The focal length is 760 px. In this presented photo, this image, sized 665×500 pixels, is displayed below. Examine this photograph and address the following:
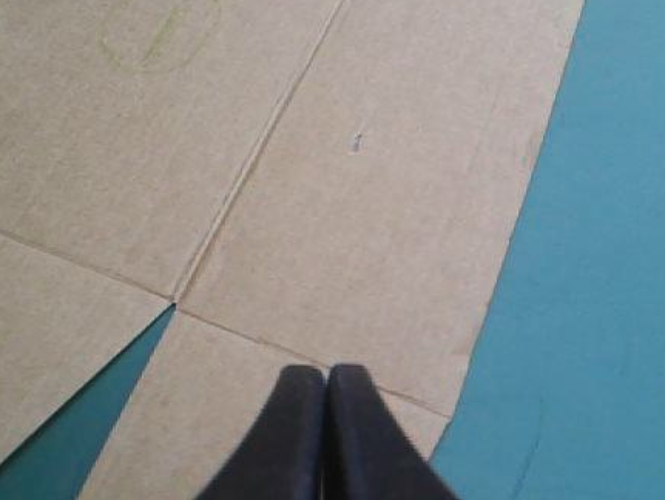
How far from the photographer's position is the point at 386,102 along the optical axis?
29.1 centimetres

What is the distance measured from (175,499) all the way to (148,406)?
0.03m

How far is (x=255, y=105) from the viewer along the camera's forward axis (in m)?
0.29

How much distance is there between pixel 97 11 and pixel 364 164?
0.13m

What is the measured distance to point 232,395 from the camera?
0.24 meters

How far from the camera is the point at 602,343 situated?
254 millimetres

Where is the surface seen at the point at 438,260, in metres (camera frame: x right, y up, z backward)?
(0.036, -0.003, -0.262)

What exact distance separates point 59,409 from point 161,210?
0.07 m

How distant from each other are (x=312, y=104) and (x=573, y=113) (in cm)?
10.2

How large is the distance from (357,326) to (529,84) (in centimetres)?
12.6

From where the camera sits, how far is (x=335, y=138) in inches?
11.10

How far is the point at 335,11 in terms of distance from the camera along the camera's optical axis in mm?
317

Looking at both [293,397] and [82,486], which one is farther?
[82,486]

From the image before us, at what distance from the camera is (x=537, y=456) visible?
23.5 cm

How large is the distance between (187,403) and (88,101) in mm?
123

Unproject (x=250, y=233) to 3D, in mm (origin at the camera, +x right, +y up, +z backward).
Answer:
(-28, 6, -261)

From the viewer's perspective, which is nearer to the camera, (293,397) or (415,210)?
(293,397)

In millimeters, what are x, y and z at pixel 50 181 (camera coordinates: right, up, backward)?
(-99, 24, -265)

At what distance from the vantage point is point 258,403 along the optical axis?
9.23 inches

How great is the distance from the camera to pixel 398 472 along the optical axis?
8.8cm
